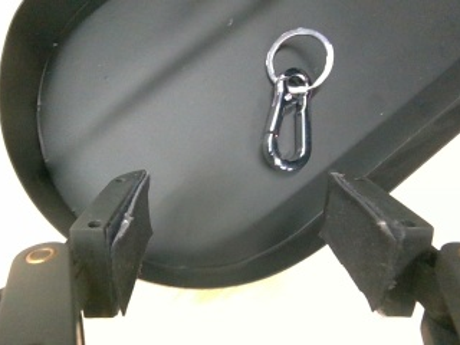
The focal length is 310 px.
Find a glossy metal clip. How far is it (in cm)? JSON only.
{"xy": [291, 104], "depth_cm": 15.2}
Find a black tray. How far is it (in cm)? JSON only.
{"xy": [135, 88], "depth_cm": 14.9}
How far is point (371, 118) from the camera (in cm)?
15.6
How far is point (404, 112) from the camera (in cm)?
15.8
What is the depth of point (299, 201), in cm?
14.9
